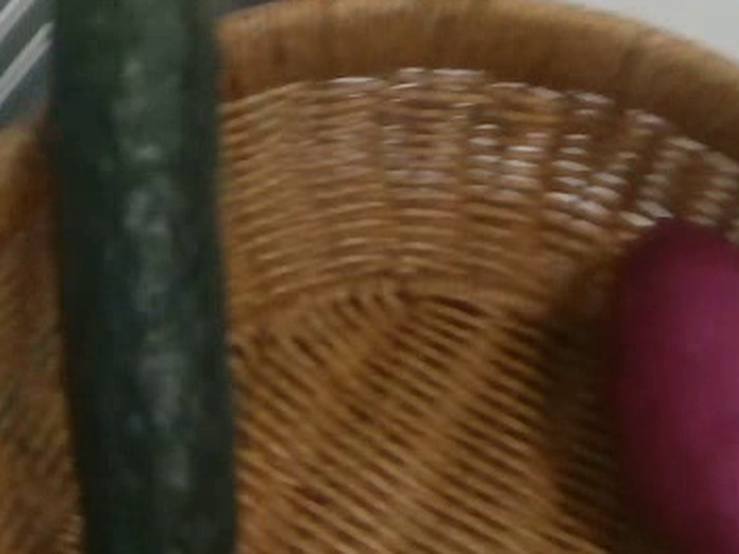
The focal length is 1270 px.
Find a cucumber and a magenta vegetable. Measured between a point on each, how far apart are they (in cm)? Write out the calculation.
Cucumber: pixel (135, 306), depth ~ 25.7 cm
Magenta vegetable: pixel (725, 434), depth ~ 29.2 cm
Gap across the image ~ 13.5 cm
Depth gap = 29.2 - 25.7 = 3.5 cm
Distance = sqrt(gap across the image**2 + depth gap**2) = sqrt(13.5**2 + 3.5**2) = 13.9 cm
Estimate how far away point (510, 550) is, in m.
0.321
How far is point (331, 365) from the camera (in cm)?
34.3
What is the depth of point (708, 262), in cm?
31.0
